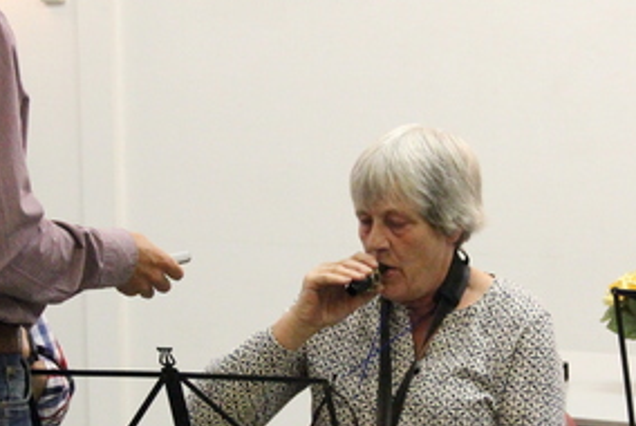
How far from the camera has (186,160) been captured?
4949 millimetres

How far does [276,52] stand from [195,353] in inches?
40.4

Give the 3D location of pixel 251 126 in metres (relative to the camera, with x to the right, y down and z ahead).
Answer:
(-0.21, -0.28, 4.86)

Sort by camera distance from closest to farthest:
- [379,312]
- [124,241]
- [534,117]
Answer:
[124,241]
[379,312]
[534,117]

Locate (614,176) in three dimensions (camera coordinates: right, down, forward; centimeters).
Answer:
(89, -11, 445)

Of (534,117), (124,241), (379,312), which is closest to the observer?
(124,241)

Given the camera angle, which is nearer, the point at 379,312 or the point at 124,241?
the point at 124,241

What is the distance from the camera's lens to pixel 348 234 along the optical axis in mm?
4771

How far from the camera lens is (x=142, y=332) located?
5065 millimetres

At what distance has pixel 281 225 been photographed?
15.9 ft

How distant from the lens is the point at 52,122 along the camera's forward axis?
5060 millimetres

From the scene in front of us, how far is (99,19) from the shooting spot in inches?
195

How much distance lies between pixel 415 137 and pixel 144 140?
8.02 ft

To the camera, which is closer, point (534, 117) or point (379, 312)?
point (379, 312)

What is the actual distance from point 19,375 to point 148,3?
2875 millimetres

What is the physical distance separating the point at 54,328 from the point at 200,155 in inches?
30.7

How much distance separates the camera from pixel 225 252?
4.94 metres

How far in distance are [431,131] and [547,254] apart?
6.40 ft

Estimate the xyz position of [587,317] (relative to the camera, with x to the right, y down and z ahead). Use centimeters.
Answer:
(82, 32, 452)

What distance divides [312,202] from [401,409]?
2243mm

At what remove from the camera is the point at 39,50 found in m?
5.05

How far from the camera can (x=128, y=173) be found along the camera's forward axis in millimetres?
5025
